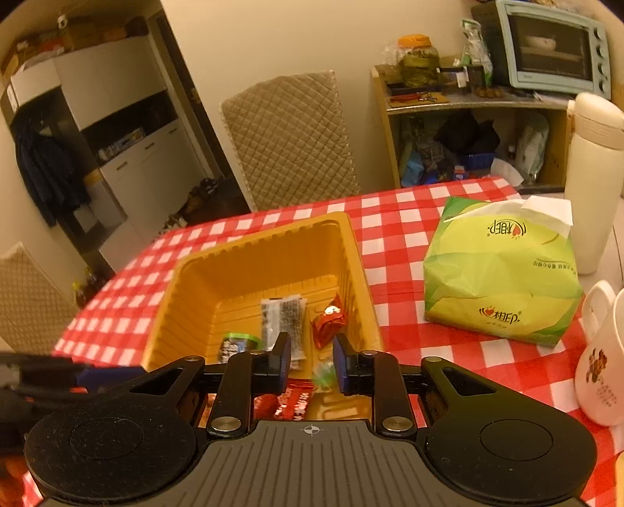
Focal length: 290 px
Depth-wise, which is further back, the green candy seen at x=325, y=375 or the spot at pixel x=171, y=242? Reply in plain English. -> The more distant is the spot at pixel x=171, y=242.
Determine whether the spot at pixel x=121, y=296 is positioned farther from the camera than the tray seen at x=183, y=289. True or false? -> True
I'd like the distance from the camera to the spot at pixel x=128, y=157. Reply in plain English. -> Looks like 1980 mm.
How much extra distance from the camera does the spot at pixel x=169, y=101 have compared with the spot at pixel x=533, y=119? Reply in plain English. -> Close to 1738 mm.
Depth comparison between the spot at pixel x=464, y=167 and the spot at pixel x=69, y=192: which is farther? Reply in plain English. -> I think the spot at pixel x=69, y=192.
